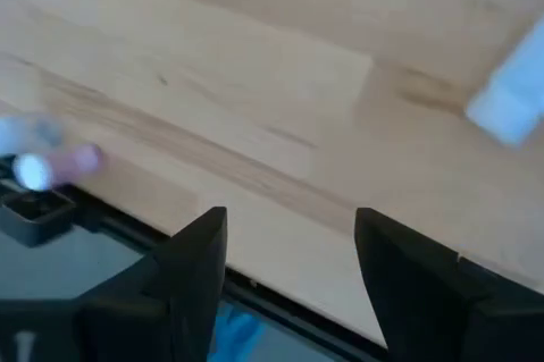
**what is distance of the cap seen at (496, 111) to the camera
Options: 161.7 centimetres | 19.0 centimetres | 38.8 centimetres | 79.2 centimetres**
19.0 centimetres

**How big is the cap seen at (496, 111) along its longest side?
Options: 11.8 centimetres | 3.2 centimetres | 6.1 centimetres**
3.2 centimetres

